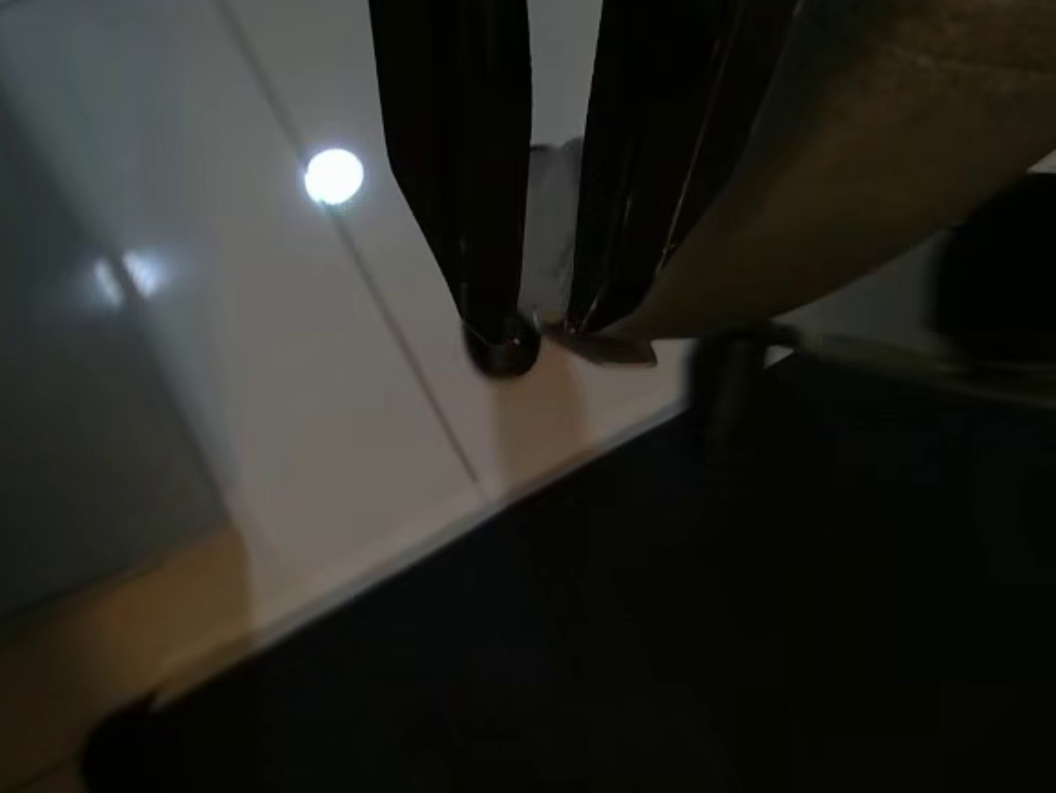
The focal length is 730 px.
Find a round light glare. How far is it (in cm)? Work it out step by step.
Pixel: (331, 178)
Opposite edges: (304, 178), (364, 178)
Apparent size = 364 - 304 = 60 px
Physical size ≈ 5.5 cm
Depth = focal length × physical size / apparent size = 730 × 5.5 / 60 = 66.9 cm
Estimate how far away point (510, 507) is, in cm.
67.1
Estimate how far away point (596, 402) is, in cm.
68.7
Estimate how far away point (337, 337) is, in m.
0.670
